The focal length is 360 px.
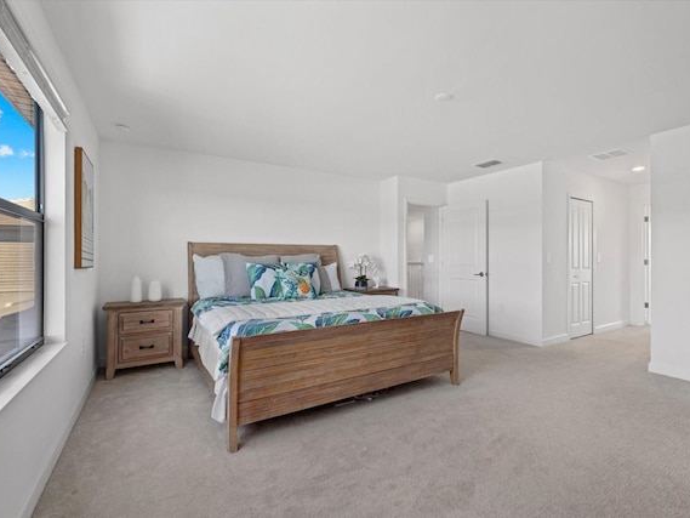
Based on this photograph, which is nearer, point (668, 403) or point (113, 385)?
point (668, 403)

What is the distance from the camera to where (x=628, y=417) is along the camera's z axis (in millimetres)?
2420

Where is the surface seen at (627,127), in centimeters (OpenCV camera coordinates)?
(261, -121, 322)

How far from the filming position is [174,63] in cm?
231

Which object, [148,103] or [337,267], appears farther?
[337,267]

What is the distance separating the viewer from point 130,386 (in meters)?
3.12

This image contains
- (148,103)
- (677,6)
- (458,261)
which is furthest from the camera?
(458,261)

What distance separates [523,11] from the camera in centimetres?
177

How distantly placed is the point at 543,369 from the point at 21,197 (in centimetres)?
422

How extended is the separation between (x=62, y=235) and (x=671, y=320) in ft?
16.2

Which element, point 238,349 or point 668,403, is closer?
point 238,349

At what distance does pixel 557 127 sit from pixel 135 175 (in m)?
4.29

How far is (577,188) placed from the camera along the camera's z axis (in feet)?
15.9

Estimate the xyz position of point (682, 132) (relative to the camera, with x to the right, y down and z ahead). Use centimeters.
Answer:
(313, -117, 323)

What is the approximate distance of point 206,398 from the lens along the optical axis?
2837 millimetres

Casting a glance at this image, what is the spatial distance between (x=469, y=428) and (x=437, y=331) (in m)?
0.85

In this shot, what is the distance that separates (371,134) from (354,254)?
2.10 meters

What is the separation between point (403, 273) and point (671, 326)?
298 centimetres

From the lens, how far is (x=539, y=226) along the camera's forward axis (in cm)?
440

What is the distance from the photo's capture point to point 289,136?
3.61m

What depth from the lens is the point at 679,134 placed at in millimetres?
3247

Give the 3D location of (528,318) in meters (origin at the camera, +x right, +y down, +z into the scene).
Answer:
(2.36, 0.76, 4.52)

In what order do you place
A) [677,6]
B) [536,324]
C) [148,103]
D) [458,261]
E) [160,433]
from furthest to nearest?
[458,261], [536,324], [148,103], [160,433], [677,6]
